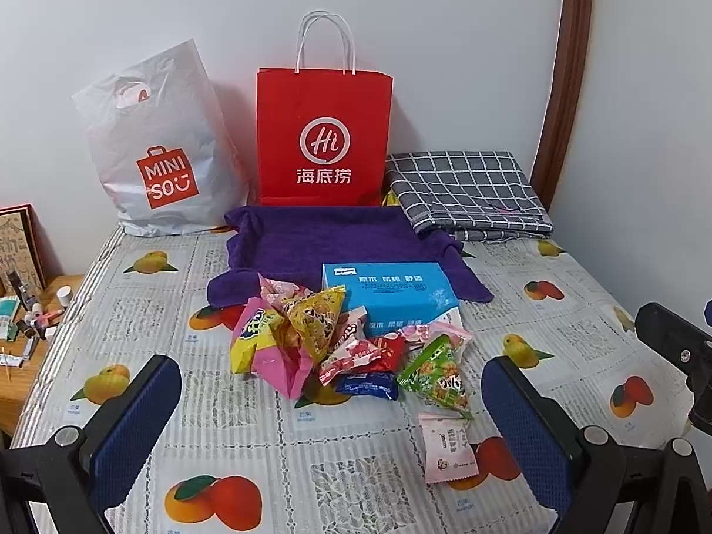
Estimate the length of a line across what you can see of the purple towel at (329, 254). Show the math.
Real span ≈ 35.2 cm
Edge pixels: (228, 256), (459, 252)
Span in the image = √((459 − 228)² + (256 − 252)²) = 231 px
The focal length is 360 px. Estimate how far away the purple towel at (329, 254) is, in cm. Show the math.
Depth = focal length × real span / span in the image = 360 × 35.2 / 231 = 54.9 cm
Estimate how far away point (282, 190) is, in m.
0.634
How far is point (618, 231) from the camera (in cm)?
61.0
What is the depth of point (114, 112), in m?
0.450
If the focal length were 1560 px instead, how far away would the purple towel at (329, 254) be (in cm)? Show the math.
Depth = focal length × real span / span in the image = 1560 × 35.2 / 231 = 237.7 cm
